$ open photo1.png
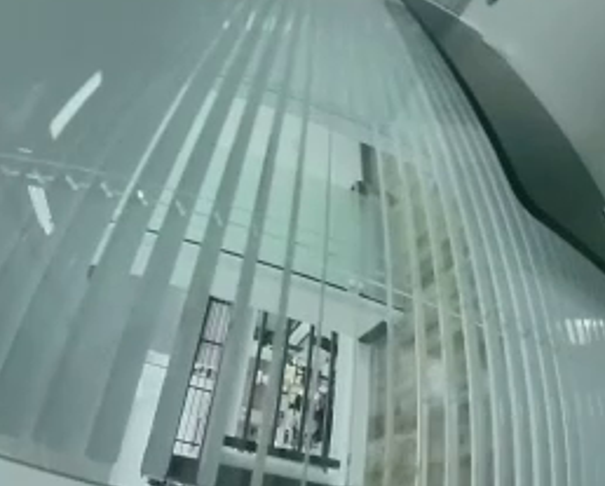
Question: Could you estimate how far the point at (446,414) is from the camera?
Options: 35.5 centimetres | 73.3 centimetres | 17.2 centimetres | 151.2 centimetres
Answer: 17.2 centimetres

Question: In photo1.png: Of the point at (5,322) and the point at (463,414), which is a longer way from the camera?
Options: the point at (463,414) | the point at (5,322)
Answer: the point at (463,414)

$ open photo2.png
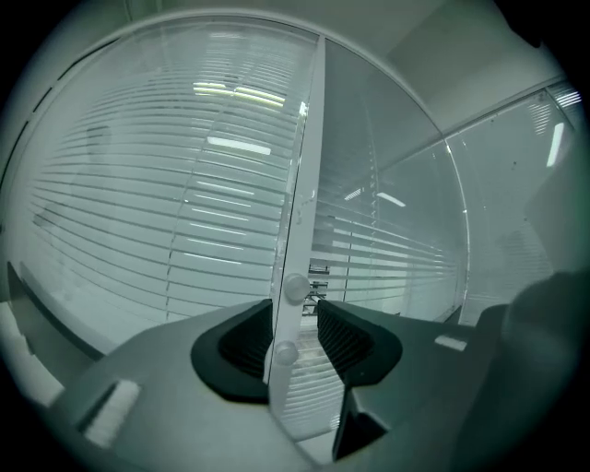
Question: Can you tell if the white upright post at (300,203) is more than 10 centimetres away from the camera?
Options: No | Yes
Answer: Yes

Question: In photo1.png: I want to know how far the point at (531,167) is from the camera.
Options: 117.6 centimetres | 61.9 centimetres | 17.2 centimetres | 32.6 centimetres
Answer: 32.6 centimetres

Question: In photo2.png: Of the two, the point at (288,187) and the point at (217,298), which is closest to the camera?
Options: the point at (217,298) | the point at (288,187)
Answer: the point at (217,298)

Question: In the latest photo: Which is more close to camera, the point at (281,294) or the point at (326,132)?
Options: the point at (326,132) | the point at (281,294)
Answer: the point at (281,294)

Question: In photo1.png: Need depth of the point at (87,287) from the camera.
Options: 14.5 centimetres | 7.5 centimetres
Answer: 14.5 centimetres

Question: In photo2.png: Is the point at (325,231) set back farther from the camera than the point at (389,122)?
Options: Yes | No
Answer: No

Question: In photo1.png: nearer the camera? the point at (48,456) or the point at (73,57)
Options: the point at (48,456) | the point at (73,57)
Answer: the point at (48,456)

